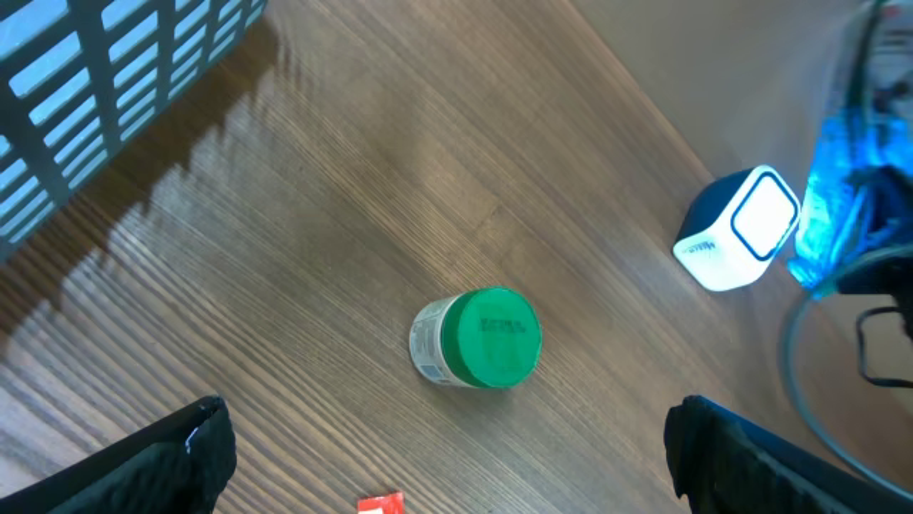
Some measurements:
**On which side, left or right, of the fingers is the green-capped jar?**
Right.

